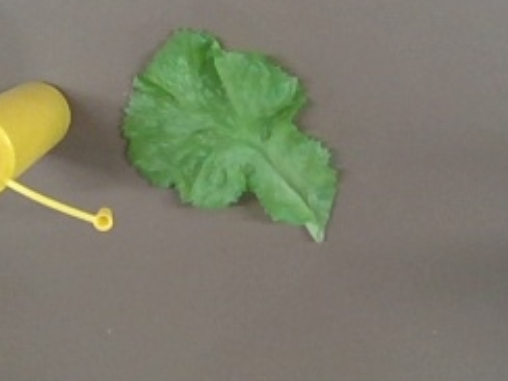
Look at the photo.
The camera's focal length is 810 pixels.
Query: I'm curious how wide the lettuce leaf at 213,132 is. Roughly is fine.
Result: 14 cm
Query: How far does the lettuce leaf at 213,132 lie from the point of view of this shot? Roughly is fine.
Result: 54 cm
